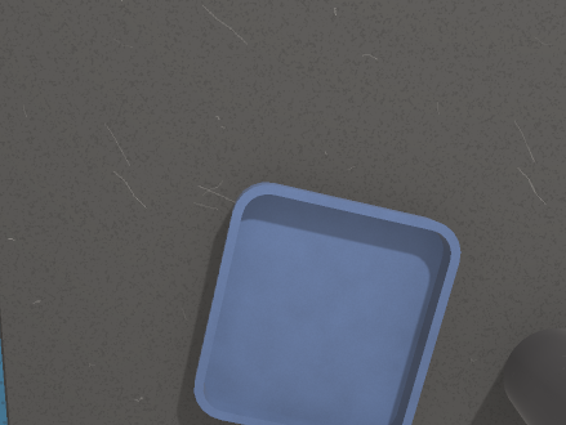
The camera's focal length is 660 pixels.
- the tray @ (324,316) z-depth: 0.328 m.
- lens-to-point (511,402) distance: 0.344 m.
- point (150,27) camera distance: 0.308 m.
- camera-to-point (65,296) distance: 0.319 m.
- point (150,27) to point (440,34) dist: 0.135 m.
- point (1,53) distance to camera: 0.304 m.
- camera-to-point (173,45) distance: 0.309 m.
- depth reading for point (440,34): 0.319 m.
